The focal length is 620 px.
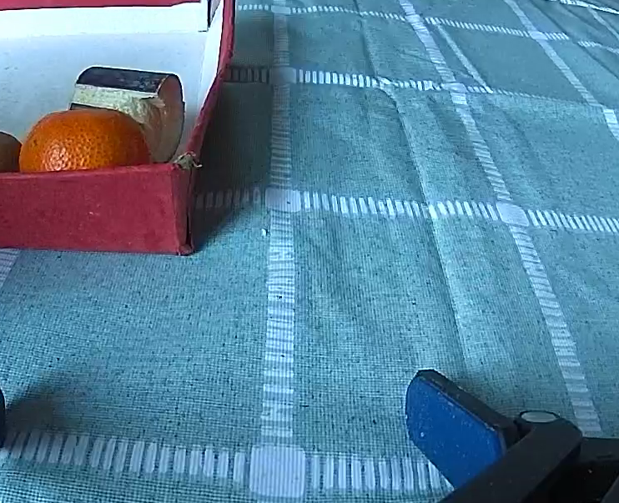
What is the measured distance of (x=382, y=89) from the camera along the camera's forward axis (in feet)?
0.980

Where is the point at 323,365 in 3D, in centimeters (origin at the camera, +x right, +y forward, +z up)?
(0.4, 16.8, -3.1)

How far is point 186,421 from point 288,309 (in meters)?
0.047

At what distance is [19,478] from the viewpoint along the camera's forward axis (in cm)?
13.0

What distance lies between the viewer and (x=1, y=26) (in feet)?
1.007

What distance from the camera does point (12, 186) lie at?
168 mm

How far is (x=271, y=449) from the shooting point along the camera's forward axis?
5.77 inches

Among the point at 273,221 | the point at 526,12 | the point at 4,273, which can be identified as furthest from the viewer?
the point at 526,12

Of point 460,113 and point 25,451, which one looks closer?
point 25,451

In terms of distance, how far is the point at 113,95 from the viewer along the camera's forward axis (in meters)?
0.209

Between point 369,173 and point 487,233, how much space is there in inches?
2.06

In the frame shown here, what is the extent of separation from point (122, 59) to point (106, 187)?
0.150m

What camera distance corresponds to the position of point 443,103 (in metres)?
0.294

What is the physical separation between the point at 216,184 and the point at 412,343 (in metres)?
0.094

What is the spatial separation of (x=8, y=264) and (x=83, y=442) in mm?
75

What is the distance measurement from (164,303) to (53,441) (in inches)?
2.16

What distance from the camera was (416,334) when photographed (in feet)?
0.591

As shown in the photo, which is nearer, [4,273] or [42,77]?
[4,273]

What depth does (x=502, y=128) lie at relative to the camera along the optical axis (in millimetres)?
283

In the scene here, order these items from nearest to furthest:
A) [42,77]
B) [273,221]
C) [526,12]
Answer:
[273,221]
[42,77]
[526,12]

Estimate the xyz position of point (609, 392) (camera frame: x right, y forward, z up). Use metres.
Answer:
(0.091, 0.169, -0.042)

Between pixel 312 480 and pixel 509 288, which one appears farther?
pixel 509 288

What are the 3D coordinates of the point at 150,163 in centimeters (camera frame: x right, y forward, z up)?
(-5.0, 19.1, 2.8)
